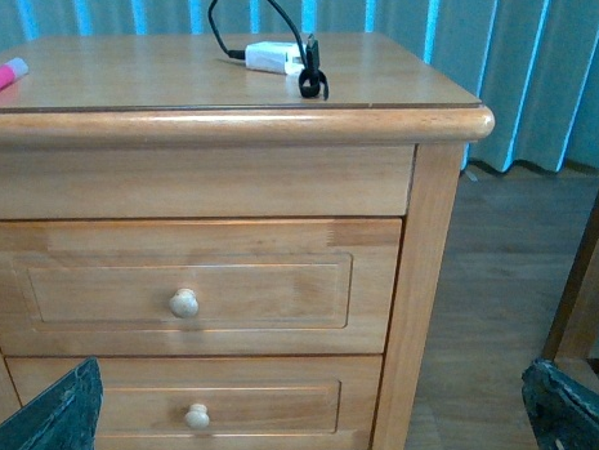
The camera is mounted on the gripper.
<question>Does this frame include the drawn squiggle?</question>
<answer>nope</answer>
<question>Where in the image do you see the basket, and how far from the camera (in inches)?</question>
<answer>not visible</answer>
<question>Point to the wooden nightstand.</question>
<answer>(x=414, y=276)</answer>
